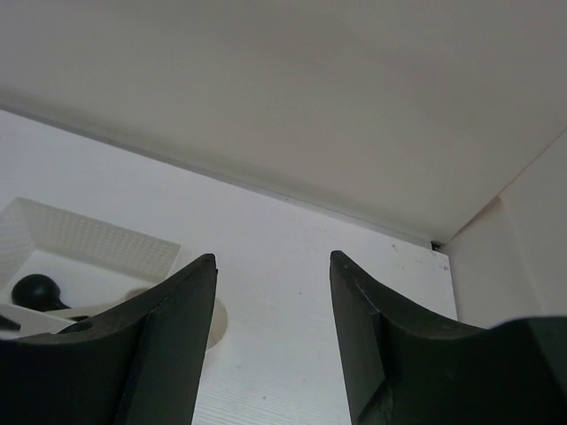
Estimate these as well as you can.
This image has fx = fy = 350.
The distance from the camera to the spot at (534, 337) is 3.2 centimetres.
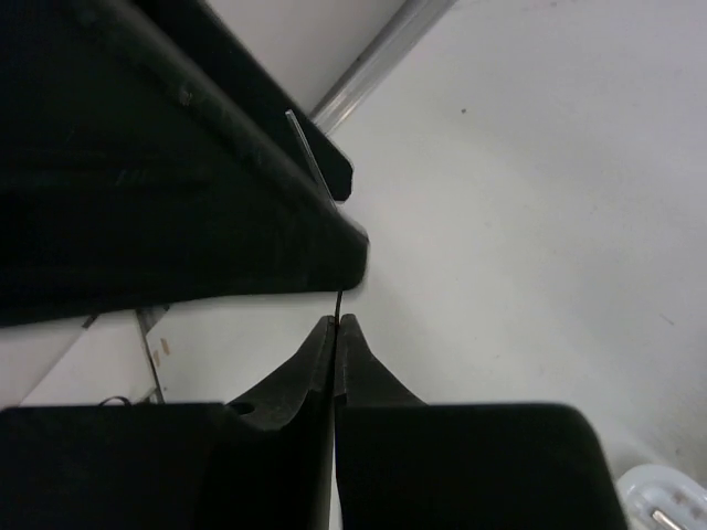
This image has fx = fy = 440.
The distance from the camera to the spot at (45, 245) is 7.9 centimetres.
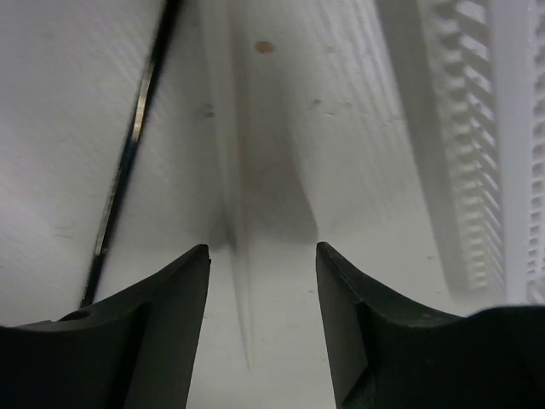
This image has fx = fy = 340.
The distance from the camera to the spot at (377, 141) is 12.4 centimetres.
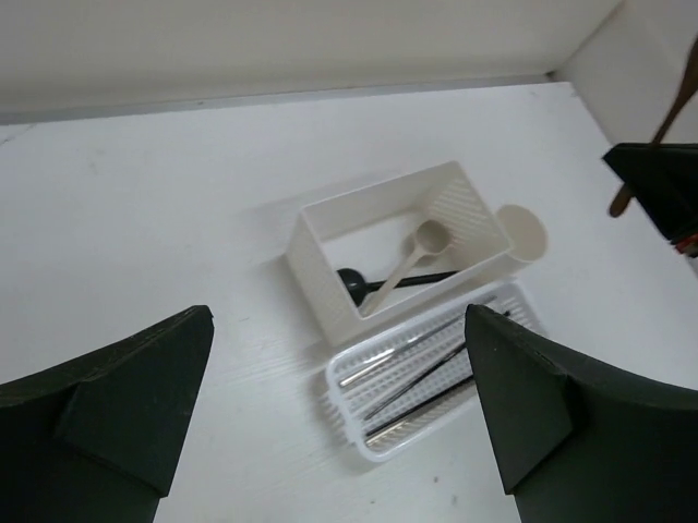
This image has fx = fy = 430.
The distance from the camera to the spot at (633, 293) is 62.1 centimetres.
